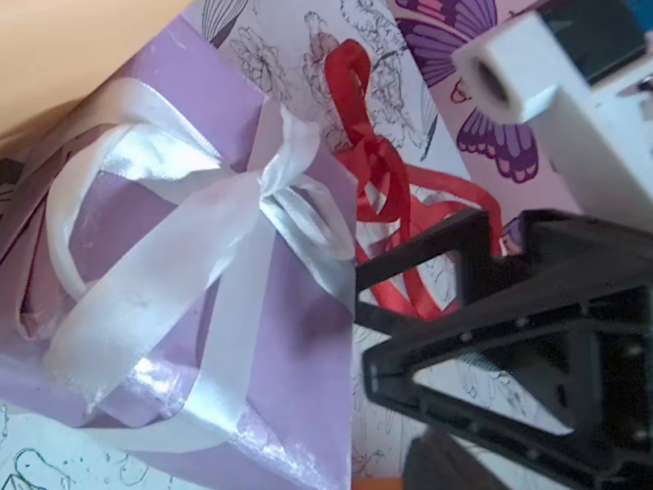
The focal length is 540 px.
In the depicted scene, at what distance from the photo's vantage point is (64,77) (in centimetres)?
12.7

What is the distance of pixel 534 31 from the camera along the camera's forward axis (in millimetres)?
200

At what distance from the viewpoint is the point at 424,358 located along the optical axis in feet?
0.642

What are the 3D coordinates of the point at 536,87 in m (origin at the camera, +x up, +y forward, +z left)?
(0.051, 0.204, -0.067)

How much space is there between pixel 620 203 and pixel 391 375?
0.098m

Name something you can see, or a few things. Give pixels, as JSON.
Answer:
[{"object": "bow", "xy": [262, 186]}]

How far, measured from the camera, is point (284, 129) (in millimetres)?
211

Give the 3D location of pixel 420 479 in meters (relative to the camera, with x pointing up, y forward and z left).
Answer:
(-0.037, 0.110, -0.014)

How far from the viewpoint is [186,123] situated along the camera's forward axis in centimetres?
17.4

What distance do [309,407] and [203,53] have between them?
0.402ft

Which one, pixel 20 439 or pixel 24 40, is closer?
pixel 24 40

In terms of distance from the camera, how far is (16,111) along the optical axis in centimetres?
13.1

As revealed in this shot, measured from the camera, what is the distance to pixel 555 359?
20.2 cm

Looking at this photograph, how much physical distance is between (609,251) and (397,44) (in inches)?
17.36

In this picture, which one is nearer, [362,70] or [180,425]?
[180,425]

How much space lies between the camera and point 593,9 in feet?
0.656

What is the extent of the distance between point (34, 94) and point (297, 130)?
110mm

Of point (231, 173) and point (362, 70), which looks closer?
point (231, 173)
